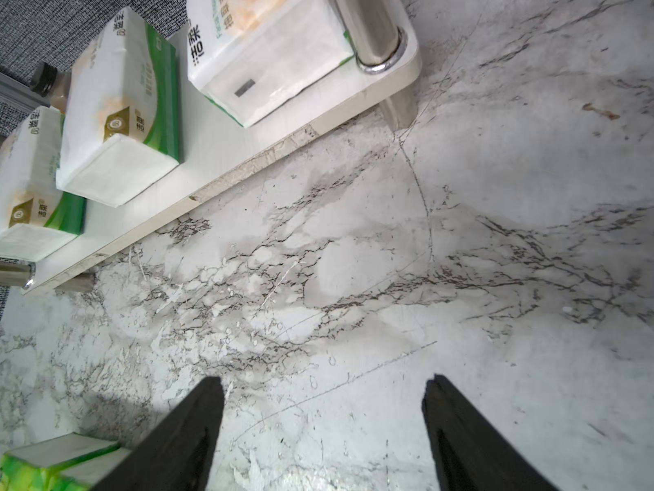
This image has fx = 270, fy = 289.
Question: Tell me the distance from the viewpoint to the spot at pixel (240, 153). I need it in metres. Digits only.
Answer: 0.205

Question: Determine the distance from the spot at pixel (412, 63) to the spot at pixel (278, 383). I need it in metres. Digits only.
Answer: 0.232

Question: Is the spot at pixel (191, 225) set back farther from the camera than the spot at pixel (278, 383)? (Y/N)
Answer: Y

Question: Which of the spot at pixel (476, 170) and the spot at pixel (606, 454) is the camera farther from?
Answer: spot at pixel (476, 170)

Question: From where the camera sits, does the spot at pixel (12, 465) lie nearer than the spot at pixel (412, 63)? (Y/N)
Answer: N

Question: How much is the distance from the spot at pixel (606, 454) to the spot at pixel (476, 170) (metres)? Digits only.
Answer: 0.155

